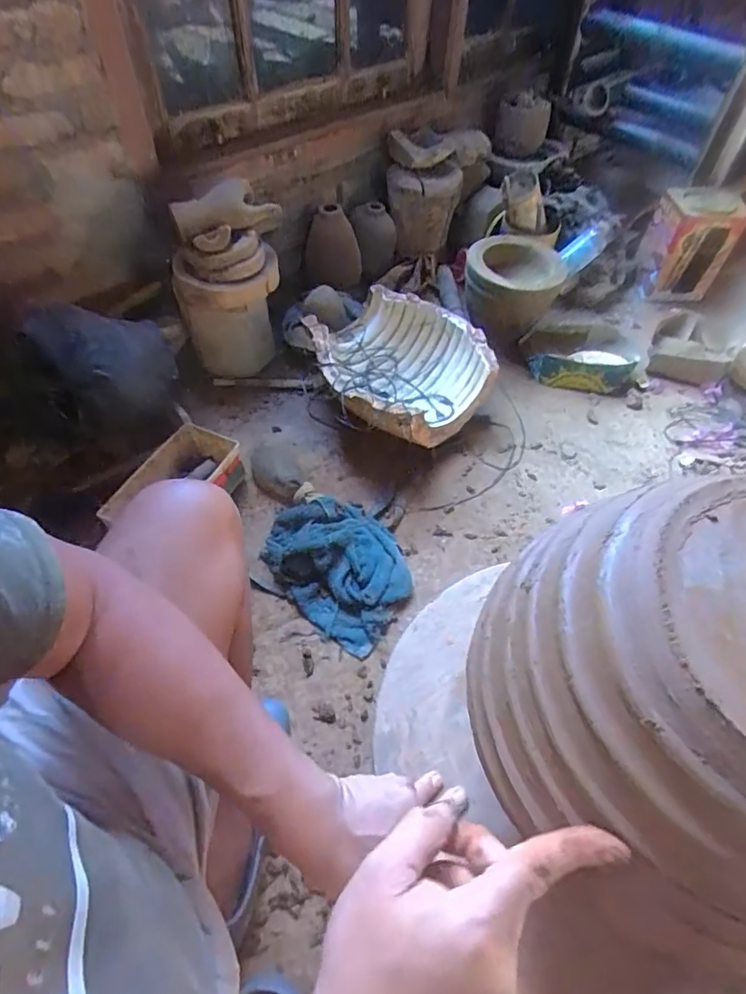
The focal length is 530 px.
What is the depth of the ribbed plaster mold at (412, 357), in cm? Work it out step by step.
Edges: (303, 318), (480, 406)
Physical size ≈ 41.0 cm
Apparent size = √((480 − 303)² + (406 − 318)²) = 198 px
Depth = focal length × physical size / apparent size = 530 × 41.0 / 198 = 109.7 cm
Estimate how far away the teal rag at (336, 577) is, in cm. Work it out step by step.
Edges: (277, 516), (394, 618)
Physical size ≈ 26.4 cm
Apparent size = √((394 − 277)² + (618 − 516)²) = 155 px
Depth = focal length × physical size / apparent size = 530 × 26.4 / 155 = 90.3 cm
